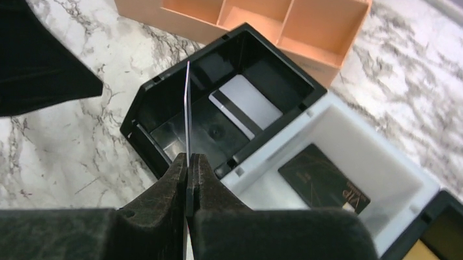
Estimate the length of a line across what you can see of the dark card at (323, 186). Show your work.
True size ≈ 5.1 cm
Opposite edges: (307, 203), (339, 170)
Apparent size = √((339 − 307)² + (203 − 170)²) = 46 px
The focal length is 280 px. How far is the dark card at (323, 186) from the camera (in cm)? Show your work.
Distance = focal length × true size / apparent size = 280 × 5.1 / 46 = 31.0 cm
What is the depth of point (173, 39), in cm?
40.8
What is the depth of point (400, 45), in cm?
40.5
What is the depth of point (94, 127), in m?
0.345
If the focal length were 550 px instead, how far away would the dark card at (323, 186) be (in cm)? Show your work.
Distance = focal length × true size / apparent size = 550 × 5.1 / 46 = 61.0 cm
